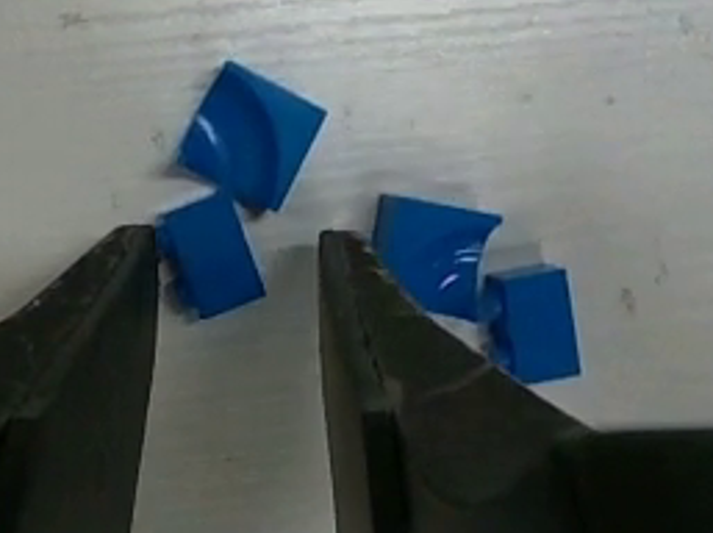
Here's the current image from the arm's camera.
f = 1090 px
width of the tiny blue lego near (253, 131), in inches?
0.6 inches

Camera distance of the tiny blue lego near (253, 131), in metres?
0.152 metres

